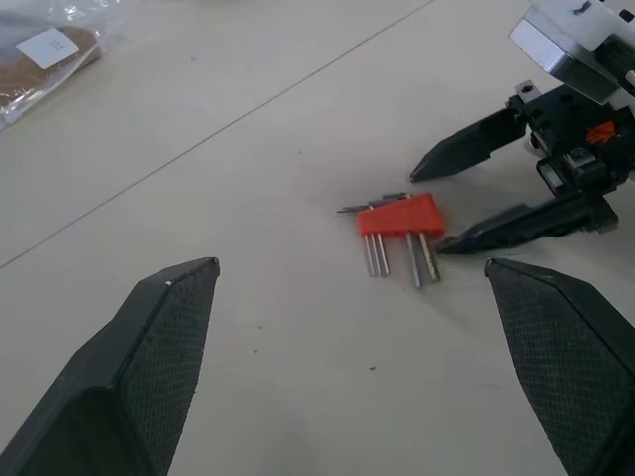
Operator: How much distance separates the camera from the point at (403,310)?
Robot: It's 20.4 cm away.
Operator: Can you tell me which is farther away, the point at (340,214) or the point at (518,302)?
Robot: The point at (340,214).
Operator: How far away from the viewer does the point at (549,327) sit?
Robot: Estimated at 7.6 cm.
Operator: Does the point at (352,209) lie beyond 10 cm of the camera?
Robot: yes
